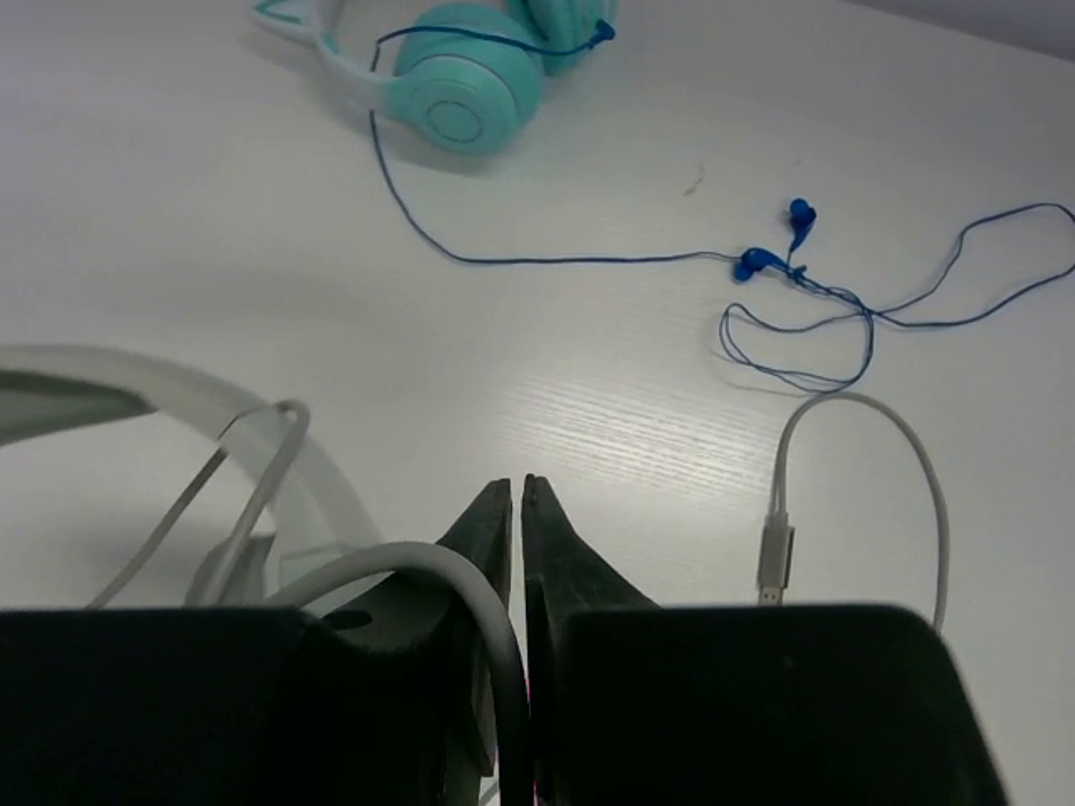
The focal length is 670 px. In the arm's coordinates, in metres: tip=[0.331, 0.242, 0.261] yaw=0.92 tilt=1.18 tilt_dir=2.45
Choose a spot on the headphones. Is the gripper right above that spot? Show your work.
Headphones: pixel (464, 83)
Spot straight below the gripper: (500, 569)
Offset right in the picture ~ -0.023 m
Offset up in the picture ~ 0.255 m
Picture right, in the arm's axes = (cos(yaw), sin(yaw)) = (cos(0.92), sin(0.92)) = (0.606, 0.796)
Picture up, in the arm's axes = (-sin(yaw), cos(yaw)) = (-0.796, 0.606)
Move = offset right * picture right + offset up * picture up = -0.023 * (0.606, 0.796) + 0.255 * (-0.796, 0.606) = (-0.217, 0.136) m
New position = tip + move = (0.331, 0.242) + (-0.217, 0.136) = (0.114, 0.378) m
Length of the move = sqrt((-0.217)**2 + 0.136**2) = 0.256 m
Lined up (within 0.02 m)? 0.256 >= 0.02, so no
